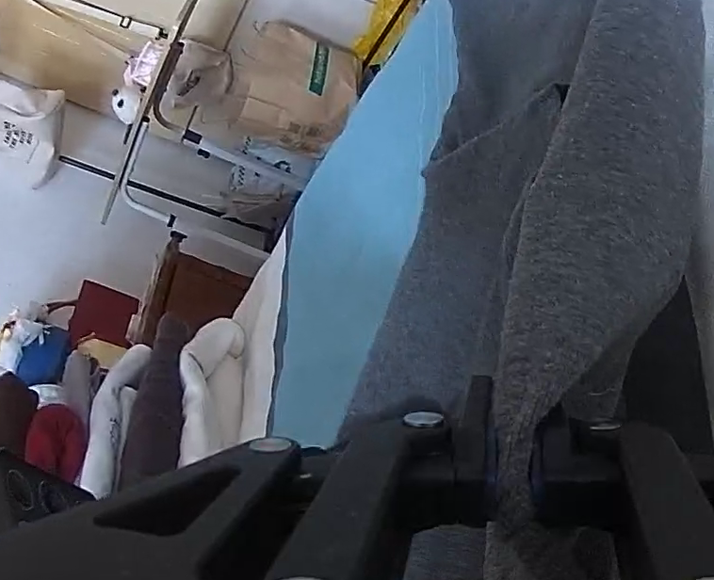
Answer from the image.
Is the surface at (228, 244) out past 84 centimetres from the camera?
yes
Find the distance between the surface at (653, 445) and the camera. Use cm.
8.7 centimetres
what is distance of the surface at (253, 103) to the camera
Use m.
1.719 metres
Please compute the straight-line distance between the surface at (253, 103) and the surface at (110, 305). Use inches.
25.2 inches
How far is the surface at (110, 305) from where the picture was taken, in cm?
176.8 centimetres
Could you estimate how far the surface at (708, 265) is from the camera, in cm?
20.8 centimetres
